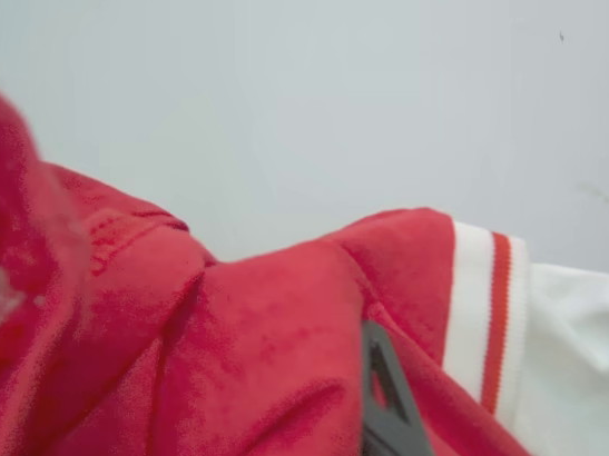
pixel (111, 7) depth: 66.2 cm
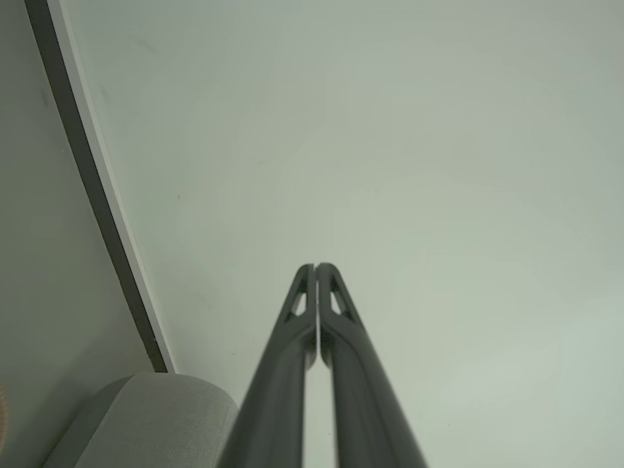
pixel (77, 299) depth: 65.4 cm
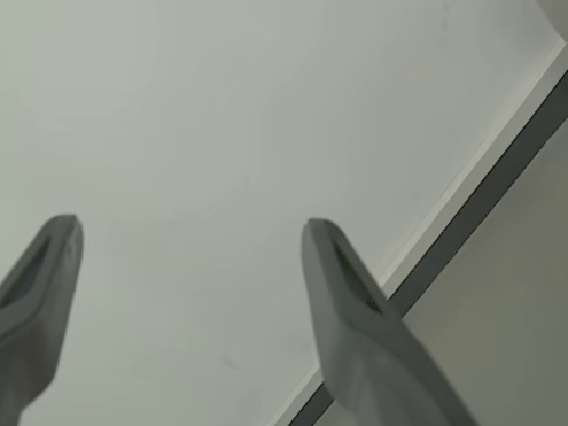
pixel (1, 117) depth: 61.8 cm
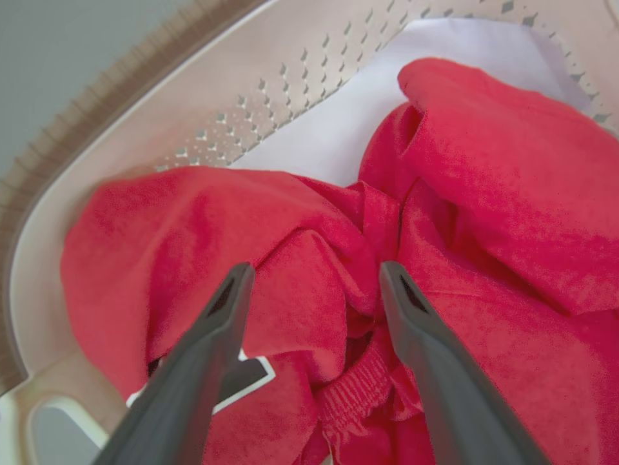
pixel (19, 291) depth: 11.0 cm
